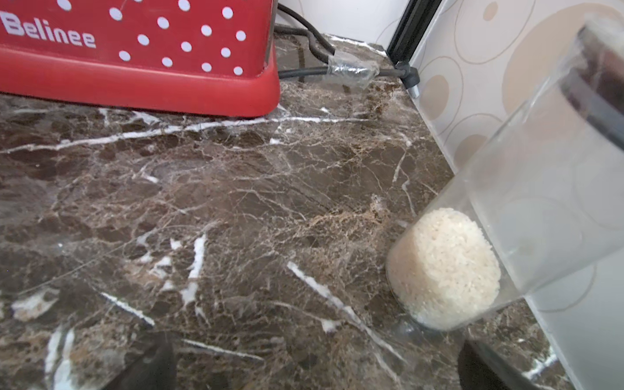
Query: how far away is the point at 122,143 from the camera in this shot
In millimetres, please. Just the number.
Result: 204
Query: How far from the point at 607,82 is the point at 1,333 (millimetres)? Just the number.
Result: 246
Query: From this vantage point, how far off is the point at 1,333 (millimetres)? Just the number.
Result: 132
